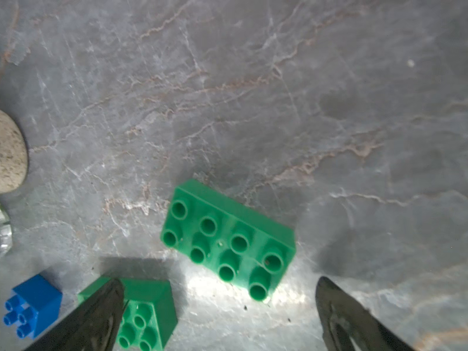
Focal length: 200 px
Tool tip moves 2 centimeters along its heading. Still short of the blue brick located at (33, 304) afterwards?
yep

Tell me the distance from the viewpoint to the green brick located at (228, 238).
9.5 centimeters

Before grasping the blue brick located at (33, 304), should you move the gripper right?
nope

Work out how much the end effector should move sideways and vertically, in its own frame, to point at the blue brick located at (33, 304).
15.1 centimeters left; 7.0 centimeters down

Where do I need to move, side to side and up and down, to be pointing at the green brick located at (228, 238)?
0.3 centimeters right; 2.0 centimeters up

